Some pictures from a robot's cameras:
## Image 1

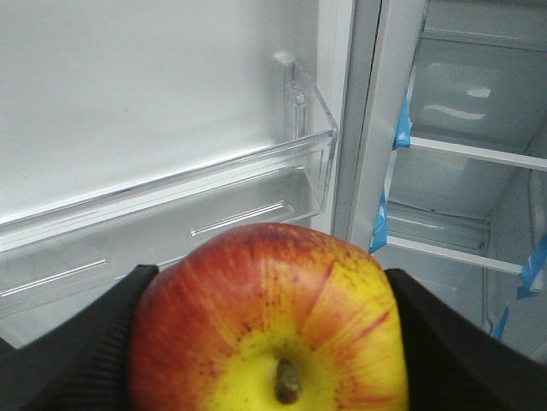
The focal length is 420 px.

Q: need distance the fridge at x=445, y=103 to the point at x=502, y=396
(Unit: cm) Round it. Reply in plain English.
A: Roughly 99 cm in a straight line.
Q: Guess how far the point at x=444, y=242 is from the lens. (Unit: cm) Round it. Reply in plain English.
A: It's roughly 119 cm from the lens.
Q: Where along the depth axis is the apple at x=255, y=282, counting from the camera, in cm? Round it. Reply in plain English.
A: Around 9 cm.
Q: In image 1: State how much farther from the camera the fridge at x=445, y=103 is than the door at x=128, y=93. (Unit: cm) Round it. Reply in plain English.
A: About 66 cm further away.
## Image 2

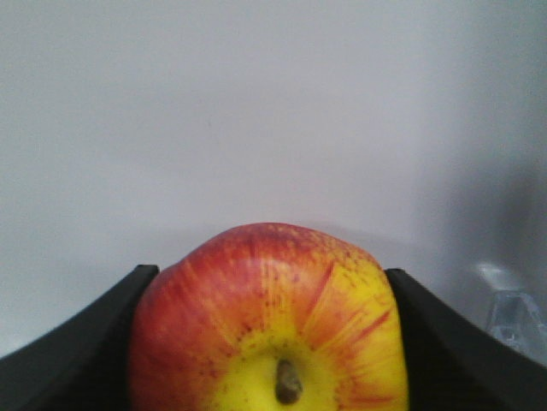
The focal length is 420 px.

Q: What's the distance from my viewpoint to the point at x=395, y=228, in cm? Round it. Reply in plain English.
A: About 15 cm from the camera.
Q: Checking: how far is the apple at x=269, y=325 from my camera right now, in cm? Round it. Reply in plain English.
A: The depth is 9 cm.
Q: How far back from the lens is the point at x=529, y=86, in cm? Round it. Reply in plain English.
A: About 13 cm from the camera.
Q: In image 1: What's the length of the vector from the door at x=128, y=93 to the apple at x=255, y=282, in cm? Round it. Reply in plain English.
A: Roughly 24 cm.
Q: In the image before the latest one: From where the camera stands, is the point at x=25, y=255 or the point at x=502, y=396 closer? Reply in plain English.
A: The point at x=502, y=396 is closer.
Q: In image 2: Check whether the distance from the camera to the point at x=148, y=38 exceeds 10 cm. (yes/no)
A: yes
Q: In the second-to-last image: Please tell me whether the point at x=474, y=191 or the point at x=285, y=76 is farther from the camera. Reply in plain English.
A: That would be the point at x=474, y=191.
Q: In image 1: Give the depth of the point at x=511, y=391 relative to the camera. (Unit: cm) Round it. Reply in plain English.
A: It's about 6 cm away.
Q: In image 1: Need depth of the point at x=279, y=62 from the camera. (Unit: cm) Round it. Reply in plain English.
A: It's 32 cm away.
